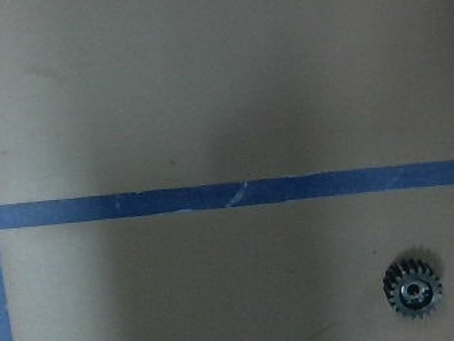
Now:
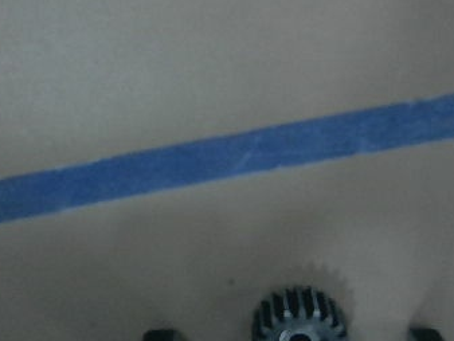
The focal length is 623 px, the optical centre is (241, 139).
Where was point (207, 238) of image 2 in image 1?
[365, 224]
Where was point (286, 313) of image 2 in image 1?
[407, 271]
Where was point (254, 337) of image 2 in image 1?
[385, 285]
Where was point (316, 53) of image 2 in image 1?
[438, 126]
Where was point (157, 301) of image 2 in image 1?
[331, 259]
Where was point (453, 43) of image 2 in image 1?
out of view
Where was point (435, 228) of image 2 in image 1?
out of view
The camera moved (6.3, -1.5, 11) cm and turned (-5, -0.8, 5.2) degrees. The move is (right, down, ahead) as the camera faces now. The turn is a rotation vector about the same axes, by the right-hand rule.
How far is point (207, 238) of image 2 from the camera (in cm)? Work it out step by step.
Same point in image 1: (365, 224)
Lens distortion: small
Corrected for the turn = (365, 224) rotated by (5, 0.8, -5.2) degrees = (378, 157)
Disparity in x = 378 − 207 = 171 px
Pixels from centre = 378 − 241 = 137 px
Depth = (focal length × move right − pixels from centre × move ahead) ÷ disparity = (623 × 6.3 − 137 × 11) ÷ 171 = (3924.9 − 1507) ÷ 171 = 2417.9 ÷ 171 = 14.1 cm
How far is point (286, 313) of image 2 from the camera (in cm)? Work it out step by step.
Same point in image 1: (407, 271)
Lens distortion: small
Corrected for the turn = (407, 271) rotated by (5, 0.8, -5.2) degrees = (423, 200)
Disparity in x = 423 − 286 = 137 px
Pixels from centre = 423 − 241 = 182 px
Depth = (focal length × move right − pixels from centre × move ahead) ÷ disparity = (623 × 6.3 − 182 × 11) ÷ 137 = (3924.9 − 2002) ÷ 137 = 1922.9 ÷ 137 = 14.0 cm
